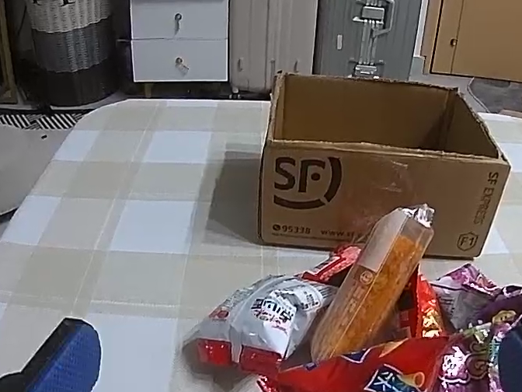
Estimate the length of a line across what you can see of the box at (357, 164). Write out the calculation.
Actual span ≈ 20.6 cm
Endpoints: (262, 157), (507, 175)
Span in pixels = √((507 − 262)² + (175 − 157)²) = 246 px
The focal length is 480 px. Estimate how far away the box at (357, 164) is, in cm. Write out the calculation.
Distance from the camera = focal length × actual span / span in pixels = 480 × 20.6 / 246 = 40.2 cm
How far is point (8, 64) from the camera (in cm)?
167.0
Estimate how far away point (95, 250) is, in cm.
39.9
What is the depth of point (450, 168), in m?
0.381
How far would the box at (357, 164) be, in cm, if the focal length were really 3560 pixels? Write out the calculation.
Distance from the camera = focal length × actual span / span in pixels = 3560 × 20.6 / 246 = 298.1 cm
